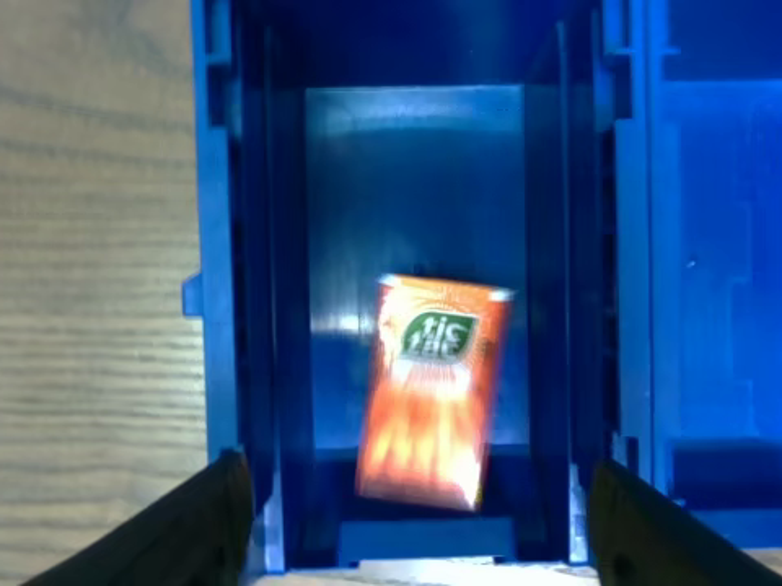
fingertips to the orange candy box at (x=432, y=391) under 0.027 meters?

Nope.

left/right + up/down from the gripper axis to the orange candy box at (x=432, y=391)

0.003 meters right, 0.025 meters down.

